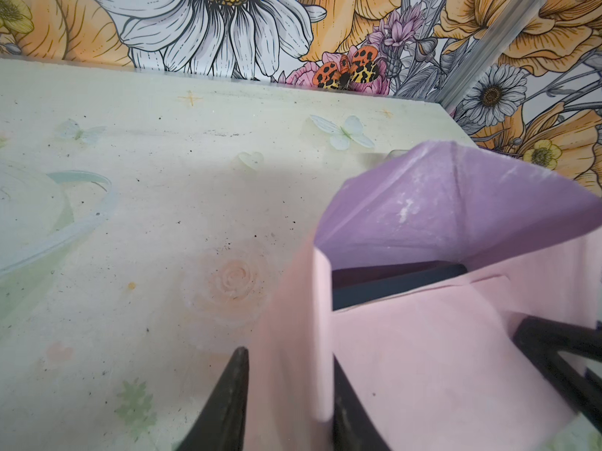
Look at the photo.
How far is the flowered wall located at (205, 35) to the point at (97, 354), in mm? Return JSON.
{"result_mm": 421}
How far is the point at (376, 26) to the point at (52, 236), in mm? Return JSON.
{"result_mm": 570}
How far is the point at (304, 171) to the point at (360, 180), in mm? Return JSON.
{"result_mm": 264}
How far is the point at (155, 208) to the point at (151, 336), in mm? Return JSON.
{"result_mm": 119}
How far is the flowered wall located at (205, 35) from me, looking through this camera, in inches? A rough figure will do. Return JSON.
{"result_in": 15}
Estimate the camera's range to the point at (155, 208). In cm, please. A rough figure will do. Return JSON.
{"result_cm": 25}
